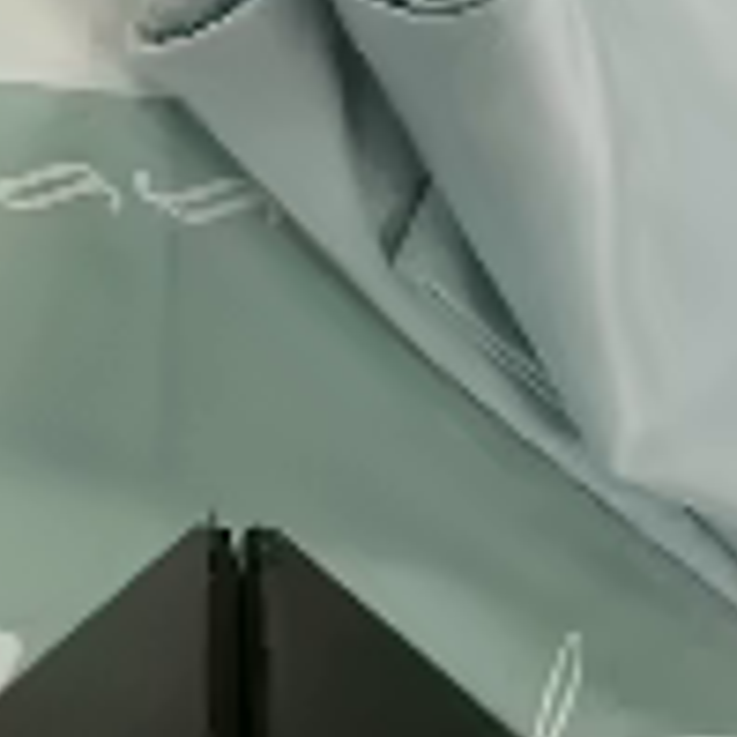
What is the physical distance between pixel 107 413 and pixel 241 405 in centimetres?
2.9

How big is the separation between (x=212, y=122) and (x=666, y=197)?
116 mm

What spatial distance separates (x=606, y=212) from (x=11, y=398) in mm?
131

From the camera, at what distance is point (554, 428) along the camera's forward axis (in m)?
0.392

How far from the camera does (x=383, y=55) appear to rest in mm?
343

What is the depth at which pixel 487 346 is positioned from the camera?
0.382 m

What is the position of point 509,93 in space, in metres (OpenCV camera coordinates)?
(0.027, -0.053, 0.346)

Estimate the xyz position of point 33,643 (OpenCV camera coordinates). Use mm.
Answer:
(-61, 51, 326)

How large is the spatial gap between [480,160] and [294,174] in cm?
3.7

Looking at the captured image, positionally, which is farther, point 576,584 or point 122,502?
point 576,584

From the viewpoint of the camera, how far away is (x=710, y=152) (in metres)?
0.415

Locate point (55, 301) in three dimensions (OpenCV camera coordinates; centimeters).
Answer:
(-5.8, -1.2, 32.8)

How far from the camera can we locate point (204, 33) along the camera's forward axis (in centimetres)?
34.4

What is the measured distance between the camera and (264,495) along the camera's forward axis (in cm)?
35.3

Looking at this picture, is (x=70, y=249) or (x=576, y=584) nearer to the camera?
(x=70, y=249)

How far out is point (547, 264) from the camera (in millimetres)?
368

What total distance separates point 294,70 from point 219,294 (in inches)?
1.88

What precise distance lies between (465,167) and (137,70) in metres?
0.068

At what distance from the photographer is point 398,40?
339 mm

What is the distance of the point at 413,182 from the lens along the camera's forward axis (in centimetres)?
37.1
